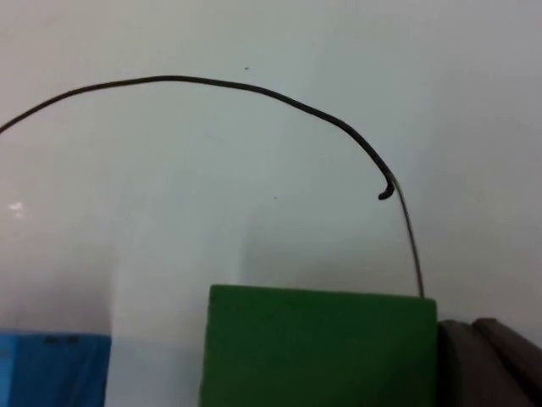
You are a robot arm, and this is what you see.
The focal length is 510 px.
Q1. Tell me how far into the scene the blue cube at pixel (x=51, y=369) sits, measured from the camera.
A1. 13.7 centimetres.

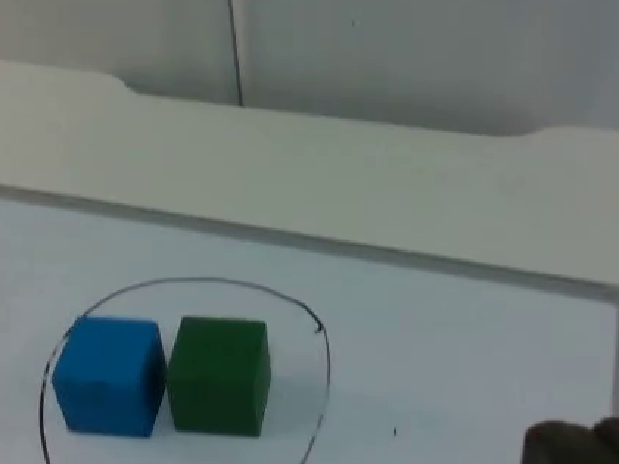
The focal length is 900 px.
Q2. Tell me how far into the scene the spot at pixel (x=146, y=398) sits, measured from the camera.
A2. 50.4 centimetres.

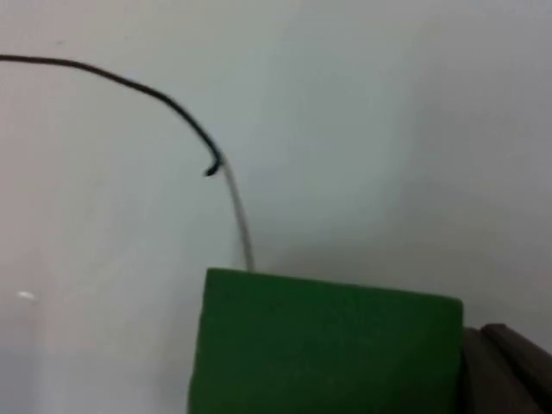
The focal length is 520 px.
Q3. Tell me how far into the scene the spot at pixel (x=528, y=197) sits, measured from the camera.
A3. 15.5 centimetres.

